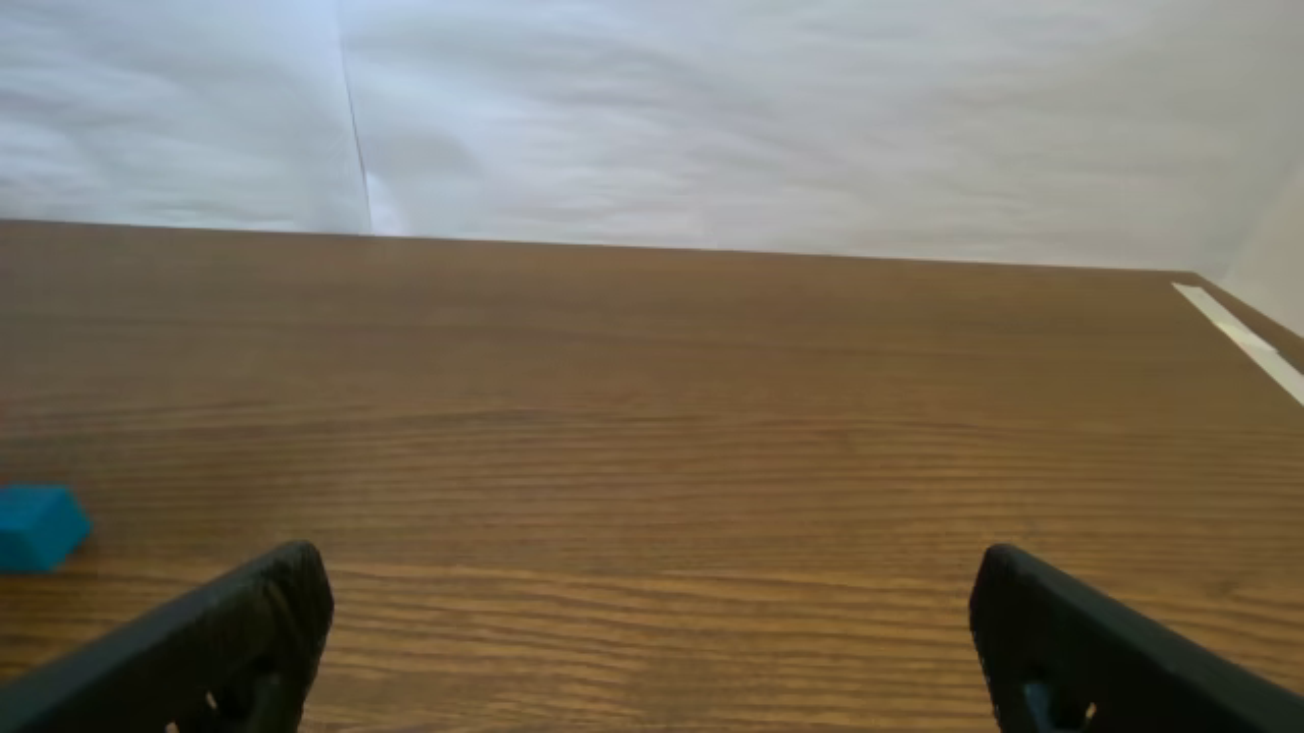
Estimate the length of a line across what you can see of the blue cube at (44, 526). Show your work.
Real size ≈ 3.6 cm
Edges: (44, 487), (44, 571)
Size in pixels = 571 − 487 = 84 px
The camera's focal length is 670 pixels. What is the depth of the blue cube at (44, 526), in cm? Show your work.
Distance = focal length × real size / size in pixels = 670 × 3.6 / 84 = 28.7 cm
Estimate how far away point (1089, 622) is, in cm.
7.3
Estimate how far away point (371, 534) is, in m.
0.325
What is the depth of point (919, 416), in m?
0.434
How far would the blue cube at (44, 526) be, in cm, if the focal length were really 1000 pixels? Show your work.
Distance = focal length × real size / size in pixels = 1000 × 3.6 / 84 = 42.9 cm
